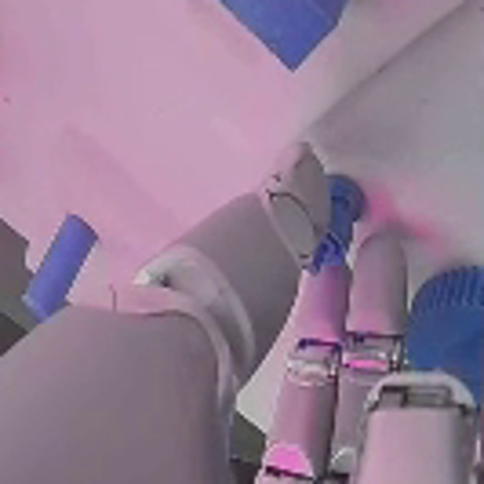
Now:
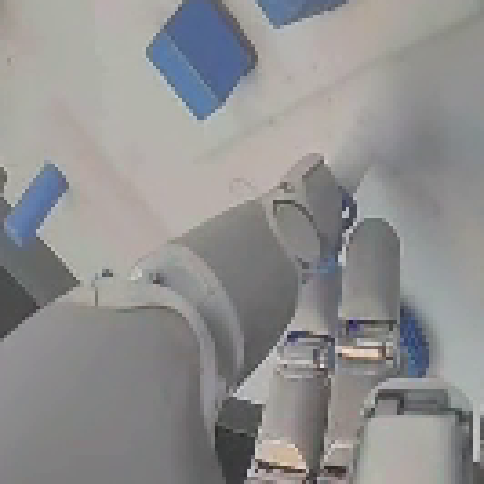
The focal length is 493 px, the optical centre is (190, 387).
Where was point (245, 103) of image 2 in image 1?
[357, 34]
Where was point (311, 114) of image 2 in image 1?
[454, 41]
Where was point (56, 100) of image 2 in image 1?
[68, 130]
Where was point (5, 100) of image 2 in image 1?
[12, 151]
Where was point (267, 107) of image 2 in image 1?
[383, 41]
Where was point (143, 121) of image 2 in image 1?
[187, 123]
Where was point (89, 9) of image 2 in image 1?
out of view
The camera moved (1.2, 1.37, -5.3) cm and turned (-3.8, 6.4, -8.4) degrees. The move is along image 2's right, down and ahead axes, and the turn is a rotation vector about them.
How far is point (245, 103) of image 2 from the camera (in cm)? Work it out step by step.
In image 1: (357, 34)
Lens distortion: too large to triangulate
Depth ≈ 13.2 cm
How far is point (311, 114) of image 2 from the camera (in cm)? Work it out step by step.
In image 1: (454, 41)
Lens distortion: too large to triangulate
Depth ≈ 12.7 cm
